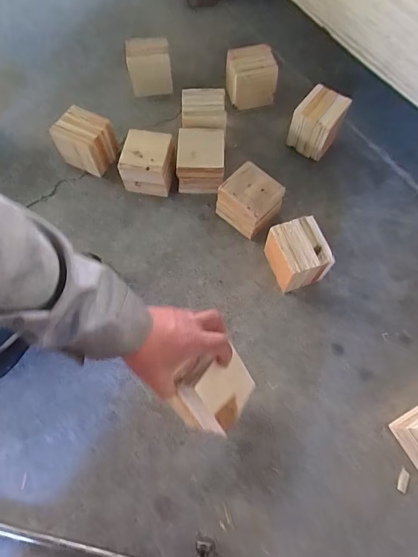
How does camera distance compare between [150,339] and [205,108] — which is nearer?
[150,339]

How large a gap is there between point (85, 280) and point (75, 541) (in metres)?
0.417

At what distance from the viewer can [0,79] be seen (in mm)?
904

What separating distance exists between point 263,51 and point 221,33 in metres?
0.414

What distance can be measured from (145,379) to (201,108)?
0.582 m

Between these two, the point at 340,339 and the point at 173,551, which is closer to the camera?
the point at 173,551

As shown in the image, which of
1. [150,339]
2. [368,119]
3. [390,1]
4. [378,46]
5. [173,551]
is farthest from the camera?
[368,119]

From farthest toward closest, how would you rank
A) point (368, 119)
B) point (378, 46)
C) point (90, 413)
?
point (368, 119), point (378, 46), point (90, 413)

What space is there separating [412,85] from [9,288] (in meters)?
0.860

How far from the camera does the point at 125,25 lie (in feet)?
3.418

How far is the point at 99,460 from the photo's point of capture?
22.29 inches

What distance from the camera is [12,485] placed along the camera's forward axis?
54.8 cm

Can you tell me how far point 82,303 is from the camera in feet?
1.173

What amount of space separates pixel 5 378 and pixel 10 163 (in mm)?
490

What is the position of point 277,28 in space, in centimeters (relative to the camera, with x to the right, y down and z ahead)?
(20.3, -74.2, 106.8)

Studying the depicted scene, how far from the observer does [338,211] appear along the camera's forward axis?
0.747m

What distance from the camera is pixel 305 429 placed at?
58.3 centimetres

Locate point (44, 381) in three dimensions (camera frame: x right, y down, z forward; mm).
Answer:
(-281, 175, 613)

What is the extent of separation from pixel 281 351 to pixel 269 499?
22.8 centimetres

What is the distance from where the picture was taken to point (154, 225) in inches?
28.87

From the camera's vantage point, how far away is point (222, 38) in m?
1.179

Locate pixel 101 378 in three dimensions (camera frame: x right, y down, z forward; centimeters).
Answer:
(-18.3, 17.1, 61.5)

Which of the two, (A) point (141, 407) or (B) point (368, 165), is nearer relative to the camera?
(A) point (141, 407)
